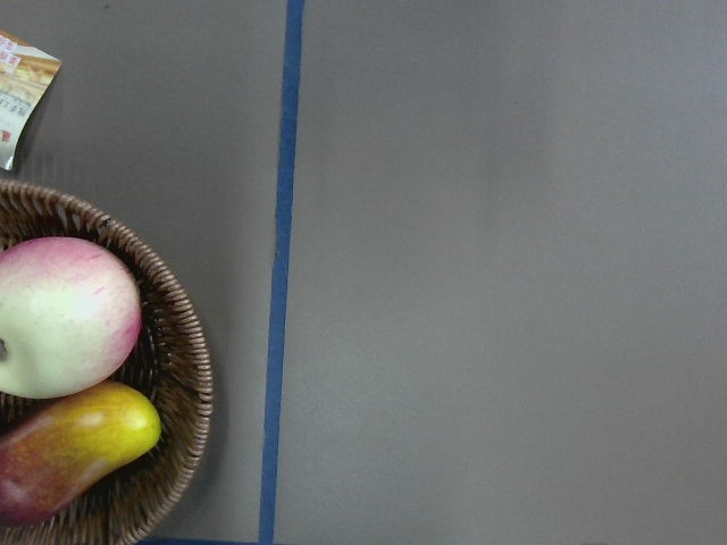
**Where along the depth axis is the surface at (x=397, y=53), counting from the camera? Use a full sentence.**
From where the picture was taken, the surface at (x=397, y=53) is about 12.3 inches away.

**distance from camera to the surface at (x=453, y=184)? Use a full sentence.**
The photo places the surface at (x=453, y=184) at a depth of 12.7 inches.

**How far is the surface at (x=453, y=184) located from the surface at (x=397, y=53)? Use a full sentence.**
The surface at (x=453, y=184) and the surface at (x=397, y=53) sit about 3.3 inches from each other.

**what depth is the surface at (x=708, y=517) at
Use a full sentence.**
The surface at (x=708, y=517) is at a depth of 14.0 inches.

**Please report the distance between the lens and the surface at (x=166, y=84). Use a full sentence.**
The range from the camera to the surface at (x=166, y=84) is 12.3 inches.

